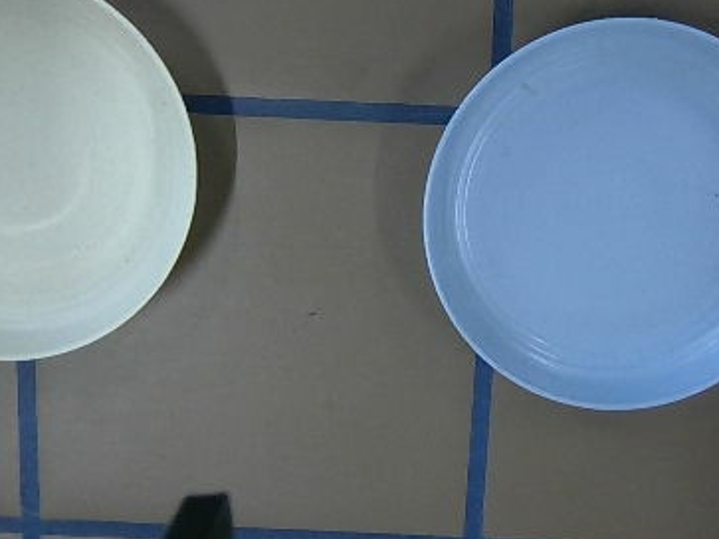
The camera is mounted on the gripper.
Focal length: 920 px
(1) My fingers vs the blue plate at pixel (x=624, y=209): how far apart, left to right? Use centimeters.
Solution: right 8.4 centimeters
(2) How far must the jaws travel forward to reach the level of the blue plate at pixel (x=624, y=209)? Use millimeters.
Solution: approximately 327 millimeters
